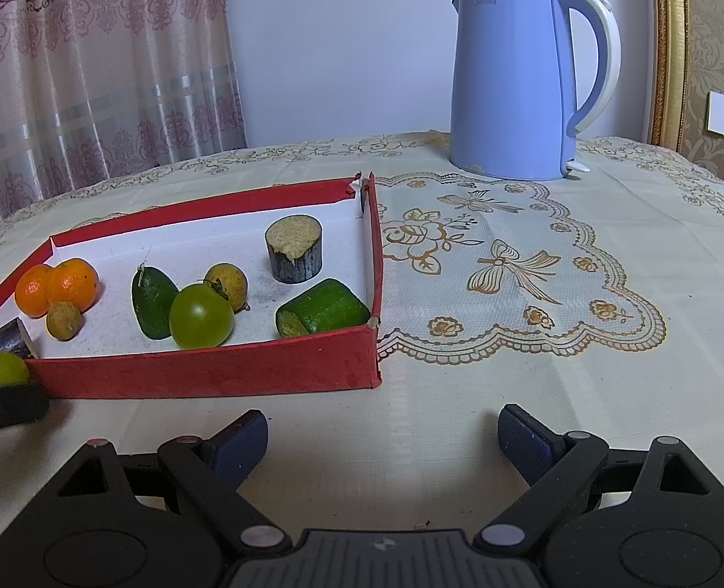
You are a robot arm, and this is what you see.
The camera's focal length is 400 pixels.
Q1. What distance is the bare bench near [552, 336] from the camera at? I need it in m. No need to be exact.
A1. 0.19

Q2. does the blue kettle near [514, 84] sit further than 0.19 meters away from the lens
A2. Yep.

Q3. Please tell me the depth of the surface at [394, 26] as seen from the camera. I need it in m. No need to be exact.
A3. 0.92

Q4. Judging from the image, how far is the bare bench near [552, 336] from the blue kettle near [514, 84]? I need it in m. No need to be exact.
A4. 0.30

